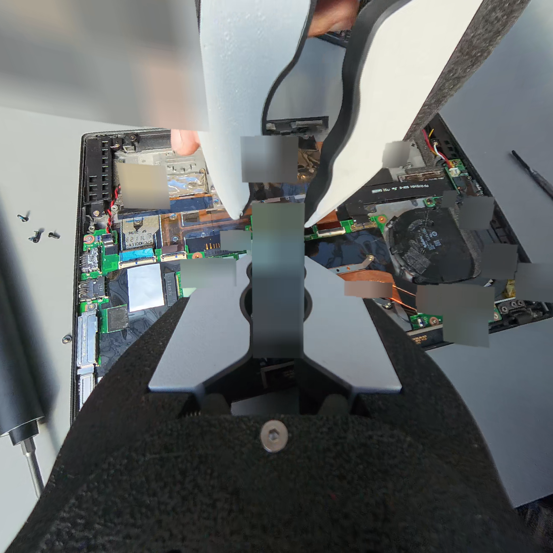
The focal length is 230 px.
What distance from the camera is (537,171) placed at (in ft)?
0.76

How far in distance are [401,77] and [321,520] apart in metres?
0.11

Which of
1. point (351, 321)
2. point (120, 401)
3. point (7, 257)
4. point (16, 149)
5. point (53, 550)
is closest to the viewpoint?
point (53, 550)

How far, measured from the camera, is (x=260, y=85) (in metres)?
0.07

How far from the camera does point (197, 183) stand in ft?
0.59

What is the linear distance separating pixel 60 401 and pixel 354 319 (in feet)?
0.56

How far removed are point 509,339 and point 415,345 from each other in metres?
0.17

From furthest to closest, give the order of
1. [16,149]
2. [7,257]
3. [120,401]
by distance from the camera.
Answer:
1. [16,149]
2. [7,257]
3. [120,401]

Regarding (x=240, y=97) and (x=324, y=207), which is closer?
(x=240, y=97)

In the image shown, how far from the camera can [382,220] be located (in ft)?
0.60

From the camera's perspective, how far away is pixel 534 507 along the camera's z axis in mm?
144

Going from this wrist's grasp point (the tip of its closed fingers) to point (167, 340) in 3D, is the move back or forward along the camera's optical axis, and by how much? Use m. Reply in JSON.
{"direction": "back", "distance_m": 0.068}

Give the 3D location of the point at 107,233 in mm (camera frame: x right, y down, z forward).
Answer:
(-113, -29, 155)

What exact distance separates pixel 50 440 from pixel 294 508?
163mm

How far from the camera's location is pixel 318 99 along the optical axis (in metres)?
0.23

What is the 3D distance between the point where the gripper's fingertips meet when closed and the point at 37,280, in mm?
157

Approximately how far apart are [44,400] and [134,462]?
0.14 m

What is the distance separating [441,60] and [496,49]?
0.39 meters

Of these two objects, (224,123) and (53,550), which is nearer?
(53,550)

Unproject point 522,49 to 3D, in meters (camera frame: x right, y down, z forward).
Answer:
(0.316, -0.291, 0.298)

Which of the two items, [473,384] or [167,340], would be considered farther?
[473,384]

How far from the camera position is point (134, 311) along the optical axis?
0.14 metres

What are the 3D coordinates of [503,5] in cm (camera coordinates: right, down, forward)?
(6.1, -7.3, 6.3)

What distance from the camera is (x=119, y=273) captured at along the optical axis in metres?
0.15

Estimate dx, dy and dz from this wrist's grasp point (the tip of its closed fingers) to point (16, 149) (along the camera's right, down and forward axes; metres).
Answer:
(-0.200, -0.088, 0.036)

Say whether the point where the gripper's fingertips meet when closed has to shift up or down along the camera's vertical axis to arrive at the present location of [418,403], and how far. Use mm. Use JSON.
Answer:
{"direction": "down", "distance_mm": 42}

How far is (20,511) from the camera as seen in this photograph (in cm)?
11.7
